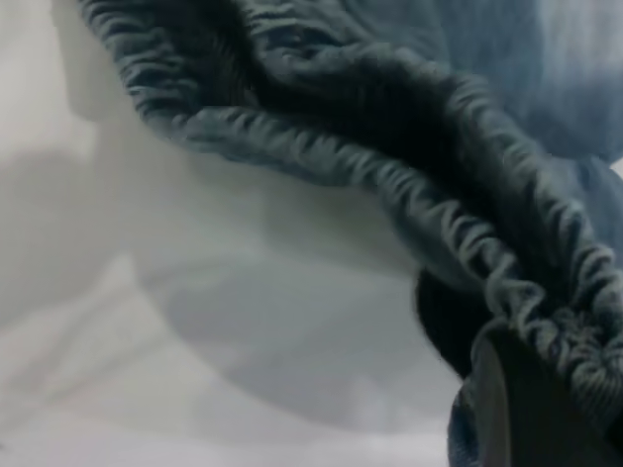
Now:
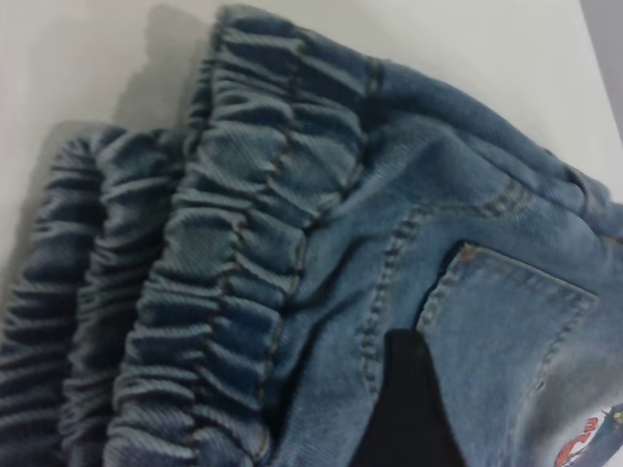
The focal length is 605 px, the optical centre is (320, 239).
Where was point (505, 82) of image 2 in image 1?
out of view
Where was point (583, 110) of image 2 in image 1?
out of view
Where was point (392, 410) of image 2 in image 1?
on the gripper
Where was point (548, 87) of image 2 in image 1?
out of view
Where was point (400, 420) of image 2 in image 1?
on the gripper
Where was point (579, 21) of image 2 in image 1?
out of view
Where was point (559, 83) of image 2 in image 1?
out of view
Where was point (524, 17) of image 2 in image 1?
out of view
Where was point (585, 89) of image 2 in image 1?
out of view
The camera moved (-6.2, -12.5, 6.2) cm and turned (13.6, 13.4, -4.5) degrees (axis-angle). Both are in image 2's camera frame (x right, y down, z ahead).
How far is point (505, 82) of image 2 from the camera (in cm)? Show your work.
Match in image 1: out of view, so can't triangulate
Depth by eye: about 33.3 cm
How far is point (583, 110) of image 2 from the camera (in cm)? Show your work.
Match in image 1: out of view, so can't triangulate
Depth by eye: about 44.4 cm
